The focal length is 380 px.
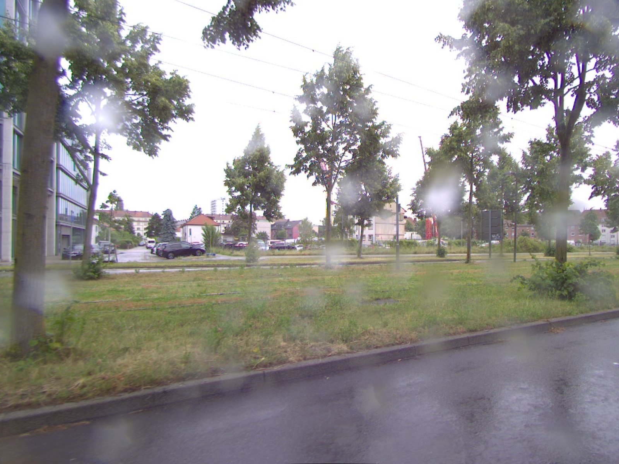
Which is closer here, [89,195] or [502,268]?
[89,195]

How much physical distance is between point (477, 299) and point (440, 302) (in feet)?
3.45

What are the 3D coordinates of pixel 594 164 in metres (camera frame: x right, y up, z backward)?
(25.26, 5.75, -32.31)

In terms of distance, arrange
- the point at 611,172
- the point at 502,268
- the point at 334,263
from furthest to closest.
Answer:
the point at 611,172 → the point at 334,263 → the point at 502,268

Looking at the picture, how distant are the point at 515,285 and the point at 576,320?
13.5 ft

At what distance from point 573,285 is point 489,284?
2328 mm

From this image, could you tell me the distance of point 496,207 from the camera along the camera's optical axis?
37754 mm

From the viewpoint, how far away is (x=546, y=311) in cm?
630

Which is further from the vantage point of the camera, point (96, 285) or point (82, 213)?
point (82, 213)

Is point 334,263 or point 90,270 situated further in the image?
point 334,263

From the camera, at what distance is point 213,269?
14767 mm

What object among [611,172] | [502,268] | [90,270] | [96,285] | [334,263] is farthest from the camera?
[611,172]

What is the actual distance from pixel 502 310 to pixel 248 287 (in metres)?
5.71

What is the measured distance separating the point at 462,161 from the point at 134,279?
60.8ft

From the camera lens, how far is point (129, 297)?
7.86 metres

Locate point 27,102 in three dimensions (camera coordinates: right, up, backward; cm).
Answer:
(-278, 124, -397)

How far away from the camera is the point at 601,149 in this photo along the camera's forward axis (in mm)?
33105

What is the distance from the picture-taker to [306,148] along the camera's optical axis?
18442 mm

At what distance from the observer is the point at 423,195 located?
37.1m

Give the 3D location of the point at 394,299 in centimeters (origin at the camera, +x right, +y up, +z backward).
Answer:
(169, -129, -749)

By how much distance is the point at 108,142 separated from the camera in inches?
580

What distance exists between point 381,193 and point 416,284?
24.4 meters

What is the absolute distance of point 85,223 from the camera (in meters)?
14.0
